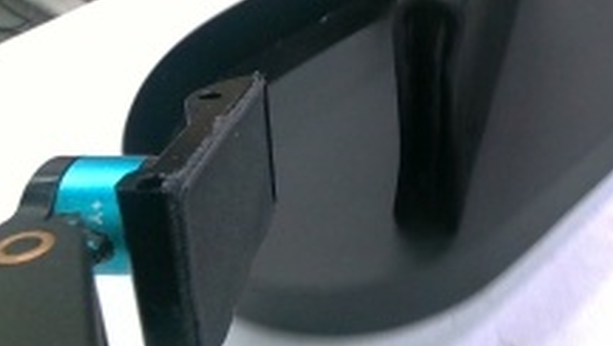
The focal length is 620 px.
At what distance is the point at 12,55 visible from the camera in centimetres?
33.3

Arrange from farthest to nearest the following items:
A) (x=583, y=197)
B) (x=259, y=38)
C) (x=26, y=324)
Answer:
(x=259, y=38) > (x=583, y=197) > (x=26, y=324)

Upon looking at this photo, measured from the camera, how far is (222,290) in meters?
0.087

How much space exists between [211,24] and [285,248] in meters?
0.102

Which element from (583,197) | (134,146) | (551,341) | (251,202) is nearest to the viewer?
(251,202)

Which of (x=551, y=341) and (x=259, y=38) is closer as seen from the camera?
(x=551, y=341)

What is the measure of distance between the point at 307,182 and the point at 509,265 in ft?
0.260

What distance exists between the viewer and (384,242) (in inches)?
8.06

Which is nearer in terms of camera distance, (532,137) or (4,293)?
(4,293)

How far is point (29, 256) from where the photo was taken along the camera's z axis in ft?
0.233

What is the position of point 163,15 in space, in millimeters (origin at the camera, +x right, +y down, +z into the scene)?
(-77, -86, 344)

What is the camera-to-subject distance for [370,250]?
20.4cm

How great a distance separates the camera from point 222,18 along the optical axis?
0.259 meters

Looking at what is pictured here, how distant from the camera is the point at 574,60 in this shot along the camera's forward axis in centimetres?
24.6

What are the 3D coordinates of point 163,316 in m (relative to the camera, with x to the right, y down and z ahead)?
(-0.017, 0.017, 0.079)

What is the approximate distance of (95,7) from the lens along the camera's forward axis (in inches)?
13.99

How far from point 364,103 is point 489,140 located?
0.054 meters

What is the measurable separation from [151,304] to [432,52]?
3.61 inches

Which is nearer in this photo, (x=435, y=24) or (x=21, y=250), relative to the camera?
(x=21, y=250)

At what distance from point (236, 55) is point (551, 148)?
139 mm

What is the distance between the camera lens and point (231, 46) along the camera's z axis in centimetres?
26.8

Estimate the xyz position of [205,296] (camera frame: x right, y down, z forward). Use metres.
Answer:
(-0.012, 0.015, 0.082)
